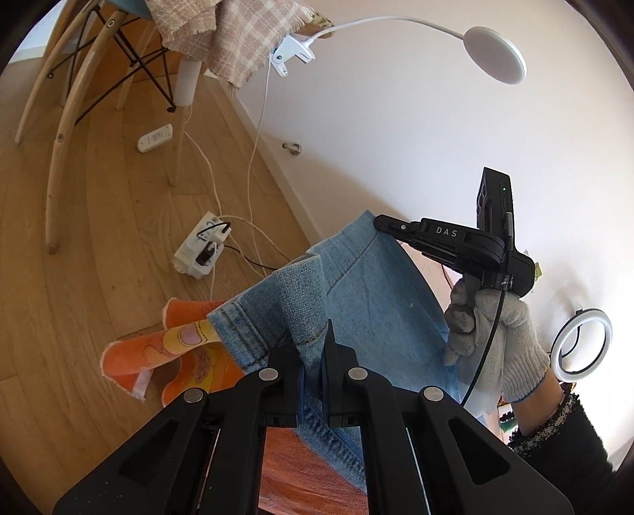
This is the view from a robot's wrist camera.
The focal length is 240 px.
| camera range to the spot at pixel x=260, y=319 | 11 cm |
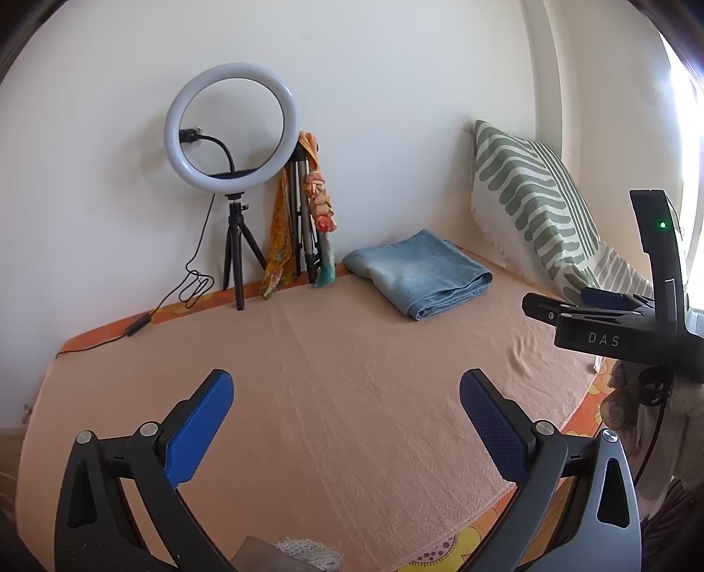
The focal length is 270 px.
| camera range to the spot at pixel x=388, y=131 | 61 cm |
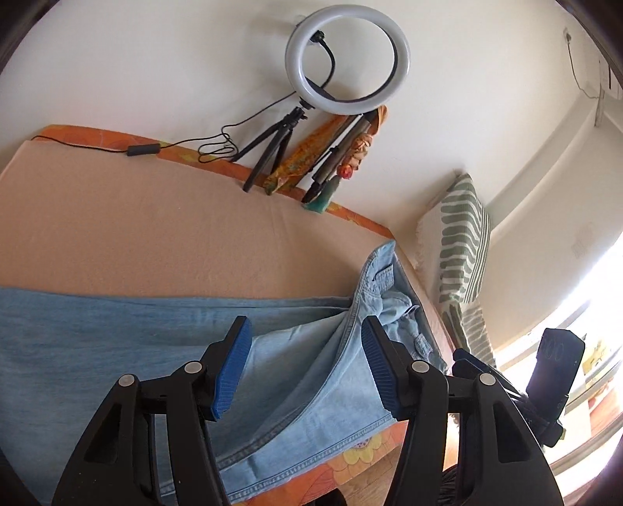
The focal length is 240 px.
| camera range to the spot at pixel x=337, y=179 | 57 cm |
